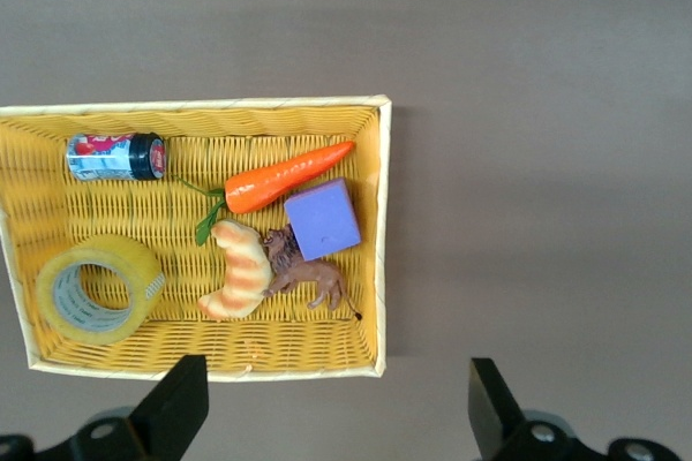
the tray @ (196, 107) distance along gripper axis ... 25.6 centimeters
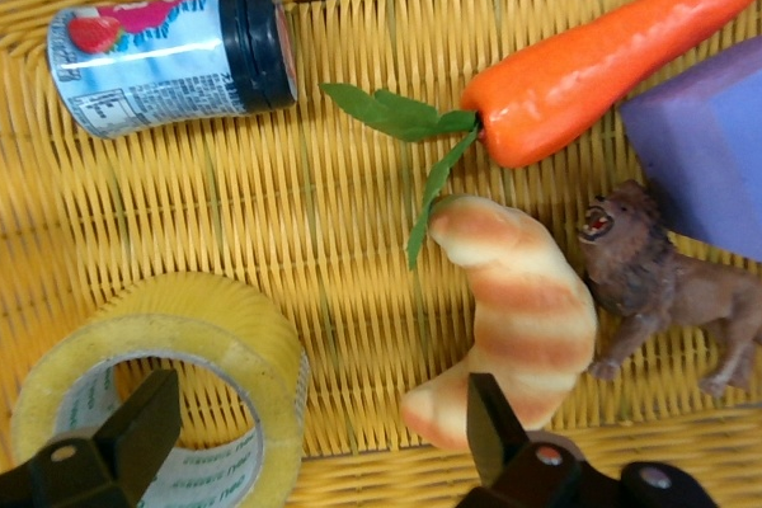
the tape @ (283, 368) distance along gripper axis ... 3.3 centimeters
